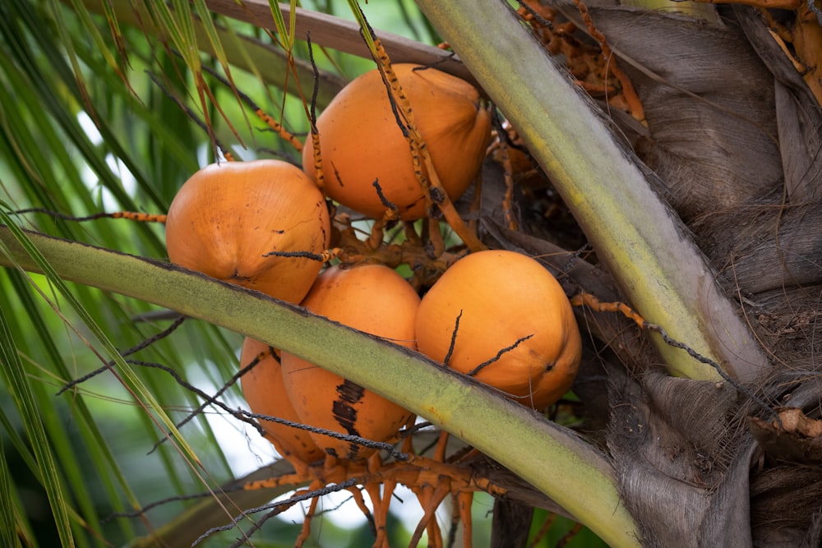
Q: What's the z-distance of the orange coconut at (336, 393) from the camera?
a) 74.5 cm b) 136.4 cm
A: b
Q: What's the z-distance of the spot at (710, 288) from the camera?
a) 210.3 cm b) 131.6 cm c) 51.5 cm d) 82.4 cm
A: b
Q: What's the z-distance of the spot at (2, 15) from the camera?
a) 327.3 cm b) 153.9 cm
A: b
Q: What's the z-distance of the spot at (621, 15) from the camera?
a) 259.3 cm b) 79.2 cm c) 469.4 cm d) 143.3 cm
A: d
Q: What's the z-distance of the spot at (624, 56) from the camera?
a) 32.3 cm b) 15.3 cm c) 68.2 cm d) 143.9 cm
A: d
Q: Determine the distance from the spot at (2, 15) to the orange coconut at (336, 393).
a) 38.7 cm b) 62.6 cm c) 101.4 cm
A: b
